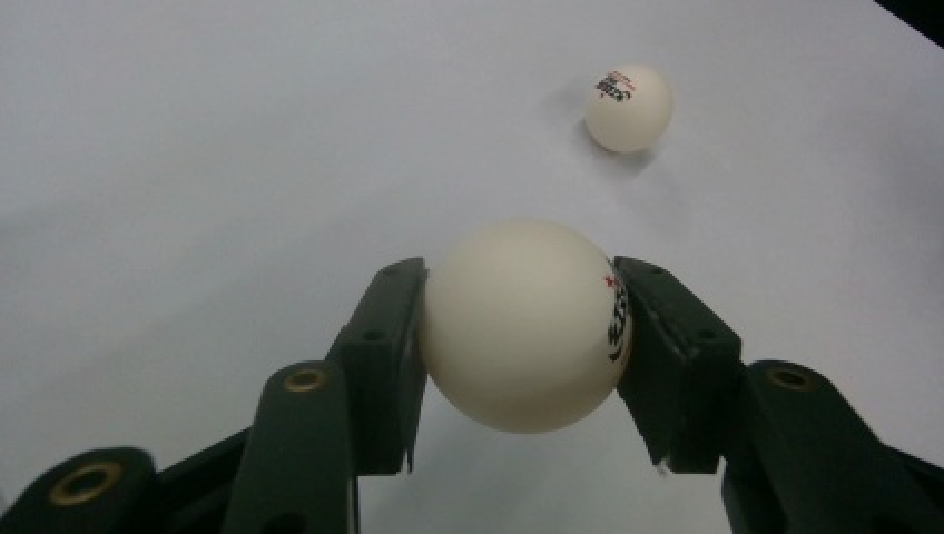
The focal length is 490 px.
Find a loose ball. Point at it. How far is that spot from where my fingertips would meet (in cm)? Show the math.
Where the fingertips would meet: at (513, 299), depth ≈ 11.4 cm
Loose ball: at (628, 105), depth ≈ 21.0 cm
Forward = object depth - fingertip depth = 21.0 - 11.4 = 9.6 cm
Right of the fingertips ≈ 5.9 cm
Down from the fingertips ≈ -7.8 cm
Straight-line distance = √(forward² + right² + down²) = √(9.6² + 5.9² + (-7.8)²) = 13.7 cm
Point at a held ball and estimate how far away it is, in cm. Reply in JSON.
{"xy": [524, 328], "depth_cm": 6.6}
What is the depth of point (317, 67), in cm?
22.0
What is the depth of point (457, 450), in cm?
16.1
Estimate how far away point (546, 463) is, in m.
0.166
